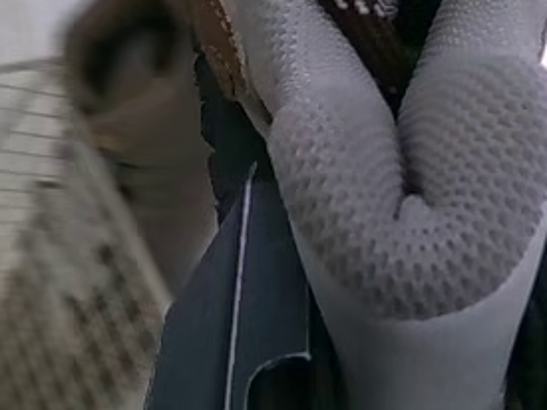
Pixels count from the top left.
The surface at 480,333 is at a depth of 6 centimeters.
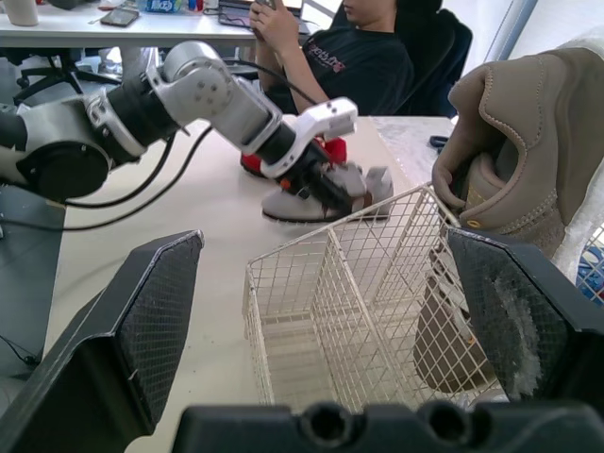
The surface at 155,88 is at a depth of 31 centimeters.
